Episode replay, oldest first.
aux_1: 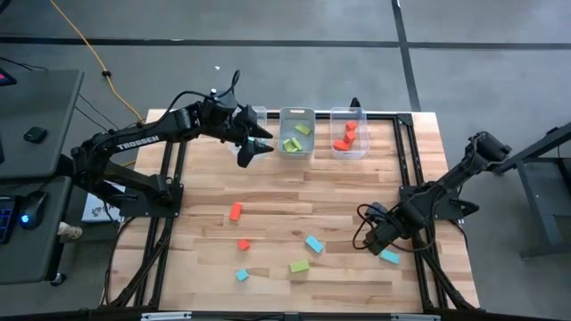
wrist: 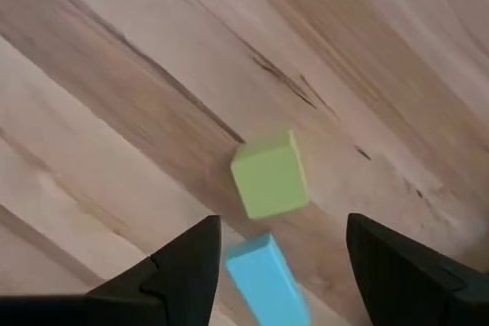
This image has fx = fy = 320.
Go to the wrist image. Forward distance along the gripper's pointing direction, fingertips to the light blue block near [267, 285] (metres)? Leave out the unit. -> 0.056
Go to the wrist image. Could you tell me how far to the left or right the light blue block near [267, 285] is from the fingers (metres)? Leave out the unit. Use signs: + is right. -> -0.005
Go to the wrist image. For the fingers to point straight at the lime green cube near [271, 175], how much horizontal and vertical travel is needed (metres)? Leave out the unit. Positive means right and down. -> -0.004, -0.003
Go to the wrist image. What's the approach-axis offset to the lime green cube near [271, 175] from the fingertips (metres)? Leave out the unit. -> 0.041
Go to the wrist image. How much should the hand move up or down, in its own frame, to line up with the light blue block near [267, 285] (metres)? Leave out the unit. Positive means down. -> 0.071
